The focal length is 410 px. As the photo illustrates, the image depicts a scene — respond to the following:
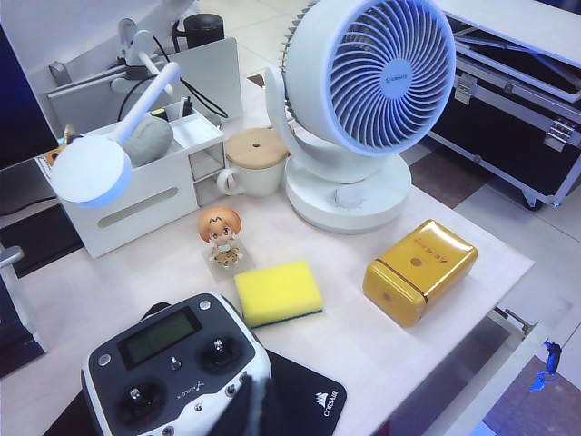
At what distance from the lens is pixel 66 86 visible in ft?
2.035

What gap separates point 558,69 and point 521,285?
2.678ft

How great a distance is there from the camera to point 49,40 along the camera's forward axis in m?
0.667

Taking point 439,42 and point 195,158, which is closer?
point 439,42

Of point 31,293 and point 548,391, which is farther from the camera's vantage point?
point 548,391

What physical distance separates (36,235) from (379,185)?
1.746ft

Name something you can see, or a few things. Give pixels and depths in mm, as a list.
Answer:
- controller (173, 368): 430 mm

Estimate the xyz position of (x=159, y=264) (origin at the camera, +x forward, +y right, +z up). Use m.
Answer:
(0.597, -0.201, -0.066)

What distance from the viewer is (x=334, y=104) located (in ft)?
1.594

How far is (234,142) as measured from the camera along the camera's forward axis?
0.674 meters

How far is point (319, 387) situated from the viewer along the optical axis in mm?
475

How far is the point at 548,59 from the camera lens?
1557 millimetres

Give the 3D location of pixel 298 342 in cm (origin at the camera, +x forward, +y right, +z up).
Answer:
(51.6, 0.0, -15.5)

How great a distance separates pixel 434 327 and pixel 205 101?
55.3cm

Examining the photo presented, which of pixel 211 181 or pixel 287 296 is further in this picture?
pixel 211 181

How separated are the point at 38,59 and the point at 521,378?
1498mm

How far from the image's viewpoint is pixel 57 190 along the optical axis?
0.343 metres

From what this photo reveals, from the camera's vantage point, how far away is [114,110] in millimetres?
680
